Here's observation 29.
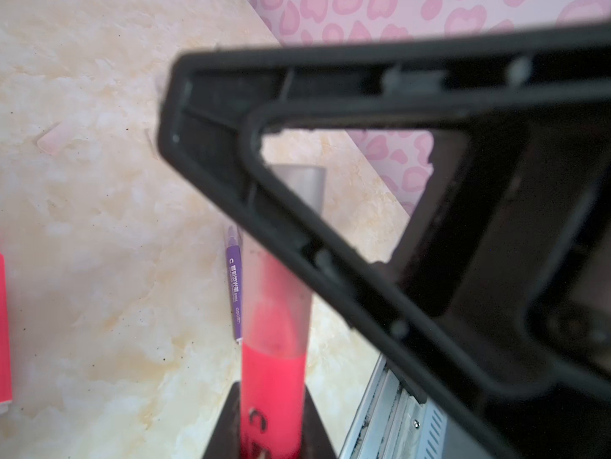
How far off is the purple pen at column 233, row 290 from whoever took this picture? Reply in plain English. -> The distance between the lens and the purple pen at column 233, row 290 is 0.286 m.
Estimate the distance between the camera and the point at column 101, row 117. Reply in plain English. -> Looking through the camera, the point at column 101, row 117 is about 0.284 m away.
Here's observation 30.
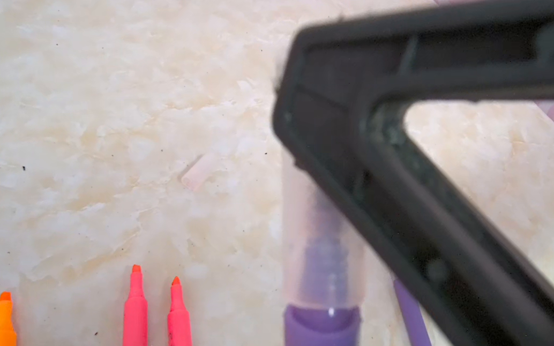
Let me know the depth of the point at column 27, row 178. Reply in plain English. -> The point at column 27, row 178 lies at roughly 0.310 m from the camera.
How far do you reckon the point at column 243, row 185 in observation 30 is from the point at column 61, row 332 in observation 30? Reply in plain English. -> The vector from the point at column 243, row 185 in observation 30 to the point at column 61, row 332 in observation 30 has a length of 0.174 m.
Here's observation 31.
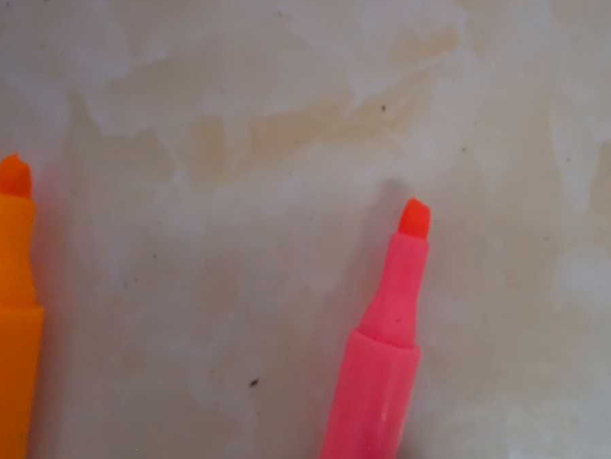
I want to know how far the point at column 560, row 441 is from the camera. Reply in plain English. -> The point at column 560, row 441 has a depth from the camera of 0.093 m.
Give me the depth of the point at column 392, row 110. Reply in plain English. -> The point at column 392, row 110 is at a depth of 0.098 m.
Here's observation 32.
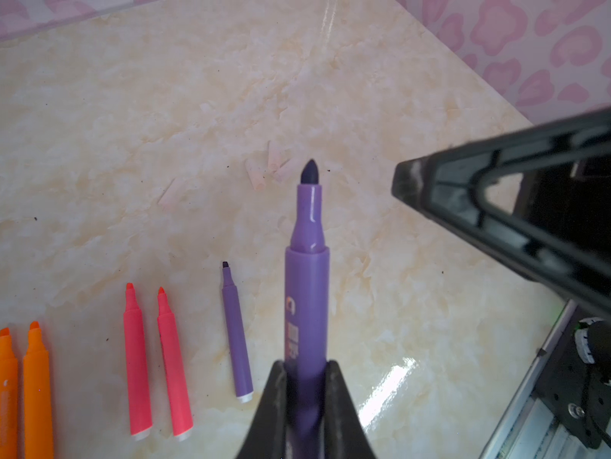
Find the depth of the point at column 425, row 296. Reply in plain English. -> The point at column 425, row 296 appears at a camera distance of 0.306 m.
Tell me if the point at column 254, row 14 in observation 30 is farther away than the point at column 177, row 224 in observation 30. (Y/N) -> Y.
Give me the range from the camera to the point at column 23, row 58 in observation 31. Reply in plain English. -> The point at column 23, row 58 in observation 31 lies at roughly 0.103 m from the camera.
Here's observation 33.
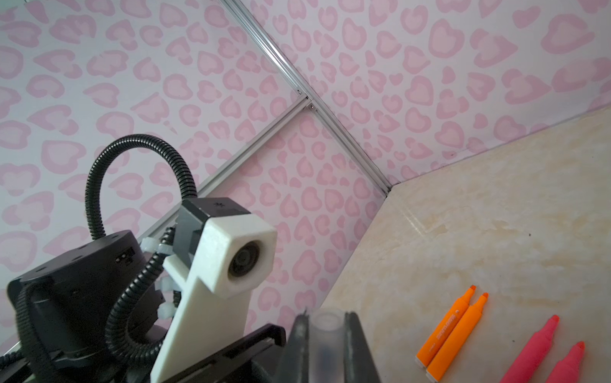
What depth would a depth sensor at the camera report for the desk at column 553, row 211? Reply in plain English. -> Looking through the camera, the desk at column 553, row 211 is about 0.332 m away.
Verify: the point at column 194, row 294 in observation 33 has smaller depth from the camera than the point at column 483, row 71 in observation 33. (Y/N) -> Y.
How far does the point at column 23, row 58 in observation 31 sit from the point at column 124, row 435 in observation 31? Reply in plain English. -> The Euclidean distance from the point at column 124, row 435 in observation 31 to the point at column 23, row 58 in observation 31 measures 0.075 m.
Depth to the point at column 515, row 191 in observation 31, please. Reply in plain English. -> The camera sees the point at column 515, row 191 in observation 31 at a depth of 0.096 m.
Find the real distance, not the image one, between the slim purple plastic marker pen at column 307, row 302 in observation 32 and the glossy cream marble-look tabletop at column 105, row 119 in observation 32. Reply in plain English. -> The Euclidean distance from the slim purple plastic marker pen at column 307, row 302 in observation 32 to the glossy cream marble-look tabletop at column 105, row 119 in observation 32 measures 0.379 m.
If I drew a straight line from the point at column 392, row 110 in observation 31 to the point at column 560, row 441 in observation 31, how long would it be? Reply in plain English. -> The point at column 392, row 110 in observation 31 and the point at column 560, row 441 in observation 31 sit about 0.077 m from each other.
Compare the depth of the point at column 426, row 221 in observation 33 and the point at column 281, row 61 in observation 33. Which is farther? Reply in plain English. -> Of the point at column 426, row 221 in observation 33 and the point at column 281, row 61 in observation 33, the one farther from the camera is the point at column 281, row 61 in observation 33.
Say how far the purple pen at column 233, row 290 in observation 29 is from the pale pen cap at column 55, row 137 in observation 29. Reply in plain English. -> The purple pen at column 233, row 290 in observation 29 and the pale pen cap at column 55, row 137 in observation 29 are 0.217 m apart.
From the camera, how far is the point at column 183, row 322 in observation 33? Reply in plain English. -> Seen from the camera, the point at column 183, row 322 in observation 33 lies at a depth of 0.127 m.
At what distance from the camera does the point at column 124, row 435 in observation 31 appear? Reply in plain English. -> The distance between the camera and the point at column 124, row 435 in observation 31 comes out to 0.099 m.
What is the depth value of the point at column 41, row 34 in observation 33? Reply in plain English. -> The point at column 41, row 34 in observation 33 appears at a camera distance of 0.607 m.
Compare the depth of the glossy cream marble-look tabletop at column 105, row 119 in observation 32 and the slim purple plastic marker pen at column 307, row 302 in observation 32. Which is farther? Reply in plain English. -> Out of the glossy cream marble-look tabletop at column 105, row 119 in observation 32 and the slim purple plastic marker pen at column 307, row 302 in observation 32, the one further from the camera is the glossy cream marble-look tabletop.
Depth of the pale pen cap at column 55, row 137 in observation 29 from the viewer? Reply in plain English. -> The estimated depth of the pale pen cap at column 55, row 137 in observation 29 from the camera is 0.238 m.
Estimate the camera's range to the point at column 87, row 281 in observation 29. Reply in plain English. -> From where the picture was taken, the point at column 87, row 281 in observation 29 is about 0.210 m away.
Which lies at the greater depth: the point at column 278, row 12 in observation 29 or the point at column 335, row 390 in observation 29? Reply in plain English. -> Depth comparison of the point at column 278, row 12 in observation 29 and the point at column 335, row 390 in observation 29: the farther is the point at column 278, row 12 in observation 29.
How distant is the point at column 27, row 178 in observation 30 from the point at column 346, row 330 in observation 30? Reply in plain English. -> The point at column 27, row 178 in observation 30 lies at a distance from the point at column 346, row 330 in observation 30 of about 0.324 m.
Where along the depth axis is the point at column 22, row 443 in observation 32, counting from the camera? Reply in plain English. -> The depth of the point at column 22, row 443 in observation 32 is 0.202 m.
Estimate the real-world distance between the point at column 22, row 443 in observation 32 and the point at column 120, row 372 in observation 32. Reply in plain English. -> The actual distance between the point at column 22, row 443 in observation 32 and the point at column 120, row 372 in observation 32 is close to 0.076 m.
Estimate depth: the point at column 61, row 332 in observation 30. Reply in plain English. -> The point at column 61, row 332 in observation 30 appears at a camera distance of 0.248 m.
